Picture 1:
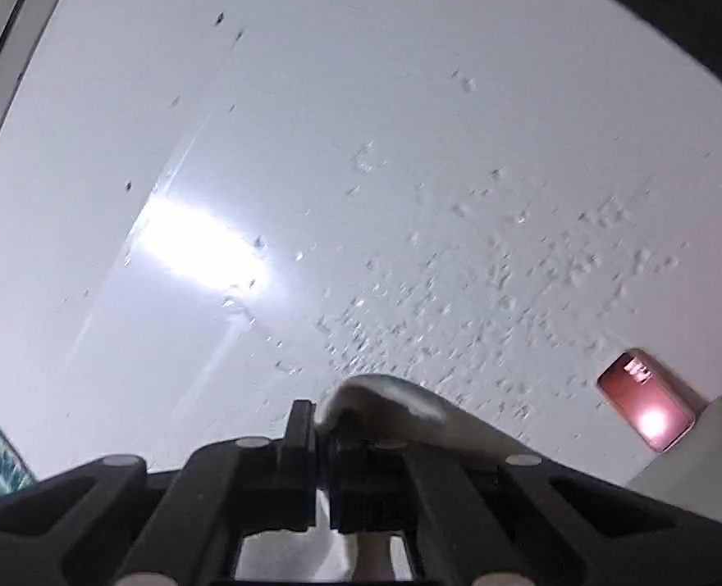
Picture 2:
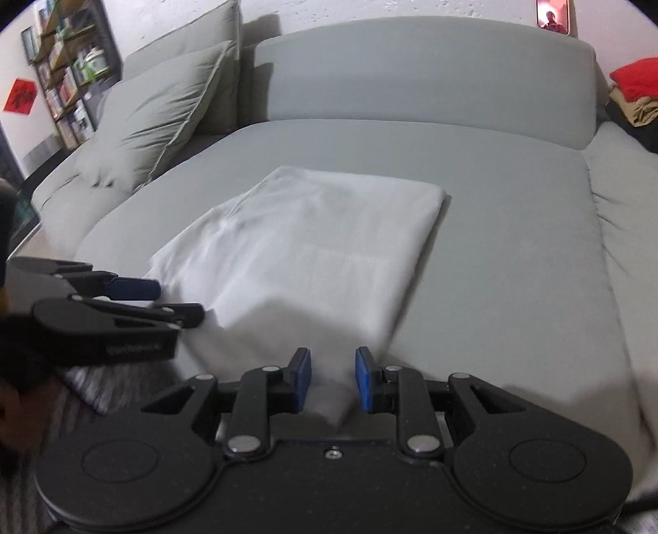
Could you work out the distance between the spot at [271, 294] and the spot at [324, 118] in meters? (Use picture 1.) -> The 3D distance between the spot at [271, 294] and the spot at [324, 118] comes to 0.332 metres.
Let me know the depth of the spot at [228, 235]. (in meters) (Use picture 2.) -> The camera sees the spot at [228, 235] at a depth of 0.291 metres.
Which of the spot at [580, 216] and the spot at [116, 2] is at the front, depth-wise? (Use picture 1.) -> Measured from the camera, the closer of the spot at [580, 216] and the spot at [116, 2] is the spot at [580, 216].
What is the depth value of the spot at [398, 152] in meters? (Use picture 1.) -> Along the camera's viewing axis, the spot at [398, 152] is 0.980 metres out.
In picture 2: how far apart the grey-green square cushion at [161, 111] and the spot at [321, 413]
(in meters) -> Measured point to point, the grey-green square cushion at [161, 111] and the spot at [321, 413] are 0.811 metres apart.
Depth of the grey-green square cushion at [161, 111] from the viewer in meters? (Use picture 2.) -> The grey-green square cushion at [161, 111] lies at roughly 0.596 metres from the camera.
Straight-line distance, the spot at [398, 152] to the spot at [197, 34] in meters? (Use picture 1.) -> The distance from the spot at [398, 152] to the spot at [197, 34] is 0.505 metres.
